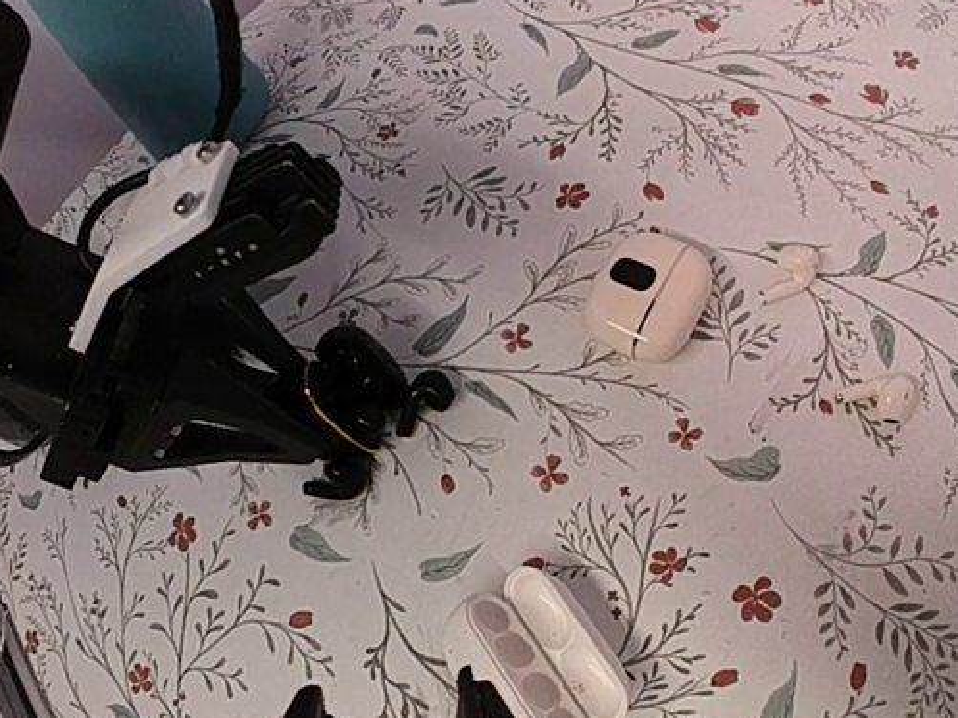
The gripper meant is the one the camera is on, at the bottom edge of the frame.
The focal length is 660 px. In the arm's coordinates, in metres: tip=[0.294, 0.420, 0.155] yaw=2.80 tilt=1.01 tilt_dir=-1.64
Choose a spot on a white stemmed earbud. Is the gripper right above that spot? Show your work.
White stemmed earbud: at (799, 260)
Going straight down, the gripper lands at: (546, 700)
Offset right in the image ≈ 0.125 m
Offset up in the image ≈ 0.146 m
Image right, in the arm's axes = (cos(yaw), sin(yaw)) = (cos(2.80), sin(2.80)) = (-0.942, 0.335)
Image up, in the arm's axes = (-sin(yaw), cos(yaw)) = (-0.335, -0.942)
Move = offset right × image right + offset up × image up = 0.125 × (-0.942, 0.335) + 0.146 × (-0.335, -0.942) = (-0.167, -0.096) m
Goal = tip + move = (0.294, 0.420) + (-0.167, -0.096) = (0.127, 0.324) m
Distance to move = √((-0.167)² + (-0.096)²) = 0.193 m
Lined up (within 0.02 m)? 0.193 ≥ 0.02, so no
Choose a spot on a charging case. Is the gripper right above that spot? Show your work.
Charging case: at (649, 295)
Going straight down, the gripper lands at: (546, 700)
Offset right in the image ≈ 0.058 m
Offset up in the image ≈ 0.138 m
Image right, in the arm's axes = (cos(yaw), sin(yaw)) = (cos(2.80), sin(2.80)) = (-0.942, 0.335)
Image up, in the arm's axes = (-sin(yaw), cos(yaw)) = (-0.335, -0.942)
Move = offset right × image right + offset up × image up = 0.058 × (-0.942, 0.335) + 0.138 × (-0.335, -0.942) = (-0.101, -0.111) m
Goal = tip + move = (0.294, 0.420) + (-0.101, -0.111) = (0.193, 0.309) m
Distance to move = √((-0.101)² + (-0.111)²) = 0.150 m
Lined up (within 0.02 m)? 0.150 ≥ 0.02, so no
